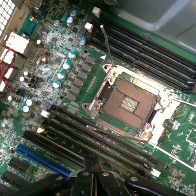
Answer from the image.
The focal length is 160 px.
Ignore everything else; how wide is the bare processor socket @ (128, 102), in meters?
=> 0.058 meters
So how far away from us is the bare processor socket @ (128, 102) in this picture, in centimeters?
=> 20.4 centimeters
